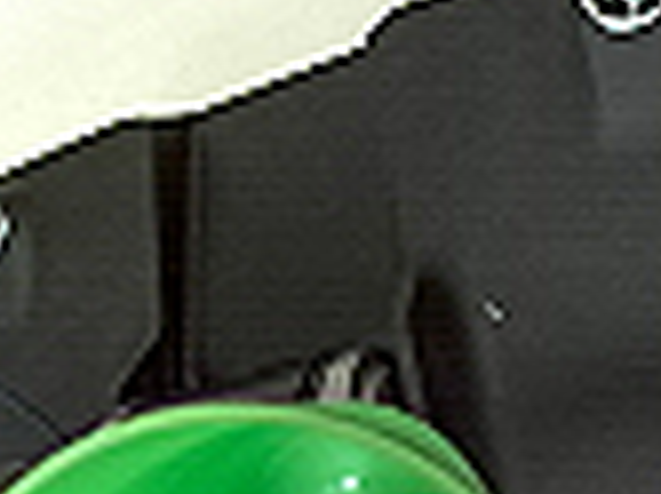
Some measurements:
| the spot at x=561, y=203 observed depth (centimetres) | 41 |
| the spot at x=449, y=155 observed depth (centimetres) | 45 |
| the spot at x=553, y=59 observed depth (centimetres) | 43 |
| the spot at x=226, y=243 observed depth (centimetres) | 57 |
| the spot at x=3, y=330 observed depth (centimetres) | 61 |
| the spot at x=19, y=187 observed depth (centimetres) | 64 |
